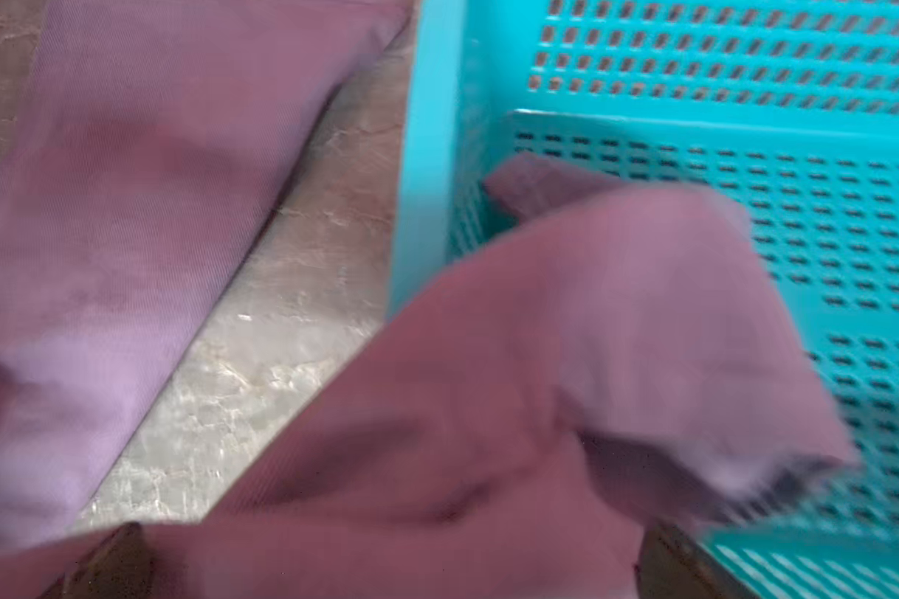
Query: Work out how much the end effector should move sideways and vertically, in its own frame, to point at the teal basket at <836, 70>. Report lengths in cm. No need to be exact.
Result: Go 22 cm to the right and 6 cm up.
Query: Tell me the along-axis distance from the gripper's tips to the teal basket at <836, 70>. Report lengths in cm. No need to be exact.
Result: 19 cm.
